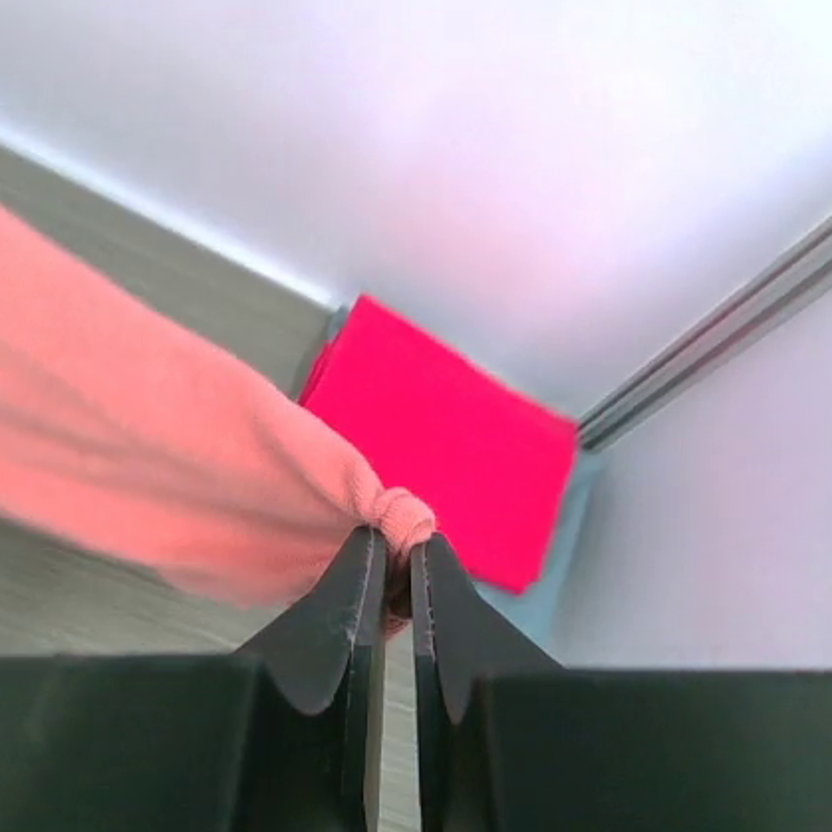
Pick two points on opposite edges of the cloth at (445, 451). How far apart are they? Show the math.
Actual size ≈ 23.6 cm
Endpoints: (312, 370), (555, 518)
Apparent size = √((555 − 312)² + (518 − 370)²) = 285 px
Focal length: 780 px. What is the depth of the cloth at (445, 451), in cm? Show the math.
Distance from the camera = focal length × actual size / apparent size = 780 × 23.6 / 285 = 64.6 cm
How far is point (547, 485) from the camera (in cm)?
65.1
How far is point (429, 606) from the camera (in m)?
0.10
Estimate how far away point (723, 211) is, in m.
0.57
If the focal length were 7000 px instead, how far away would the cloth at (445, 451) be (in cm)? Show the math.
Distance from the camera = focal length × actual size / apparent size = 7000 × 23.6 / 285 = 579.6 cm
